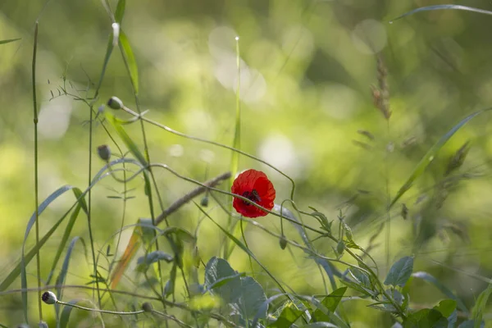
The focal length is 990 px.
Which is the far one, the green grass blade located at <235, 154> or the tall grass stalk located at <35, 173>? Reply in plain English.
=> Of the green grass blade located at <235, 154> and the tall grass stalk located at <35, 173>, the more distant from the viewpoint is the green grass blade.
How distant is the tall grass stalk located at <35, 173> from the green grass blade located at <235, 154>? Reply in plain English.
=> The green grass blade located at <235, 154> and the tall grass stalk located at <35, 173> sit about 24.0 cm from each other.
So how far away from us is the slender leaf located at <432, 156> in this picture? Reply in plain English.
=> The slender leaf located at <432, 156> appears at a camera distance of 101.1 cm.
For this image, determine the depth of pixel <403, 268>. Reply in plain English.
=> The estimated depth of pixel <403, 268> from the camera is 91.9 cm.
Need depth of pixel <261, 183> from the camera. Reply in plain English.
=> Measured from the camera, pixel <261, 183> is 95.9 cm away.
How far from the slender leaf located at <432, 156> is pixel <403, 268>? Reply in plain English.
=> The distance from pixel <403, 268> to the slender leaf located at <432, 156> is 14.7 cm.
